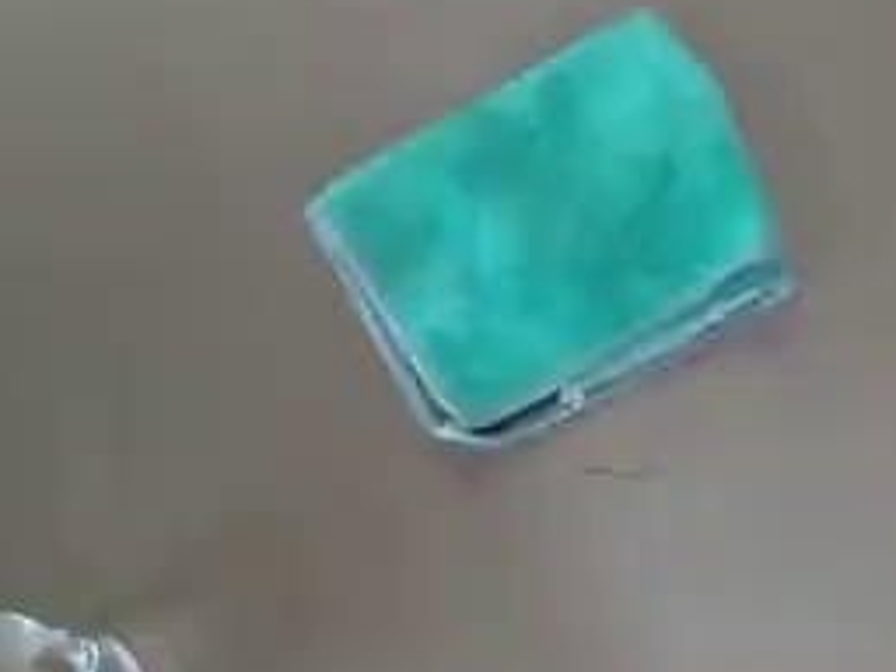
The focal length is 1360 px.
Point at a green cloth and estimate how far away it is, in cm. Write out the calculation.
Position in the image: (579, 222)
Opposite edges: (378, 340), (737, 137)
Size in the image = sqrt((737 - 378)^2 + (340 - 137)^2) = 412 px
Actual size ≈ 14.8 cm
Distance = focal length * actual size / size in the image = 1360 * 14.8 / 412 = 48.9 cm
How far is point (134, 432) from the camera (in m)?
0.487
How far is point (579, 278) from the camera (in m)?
0.481
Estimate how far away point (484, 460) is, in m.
0.483
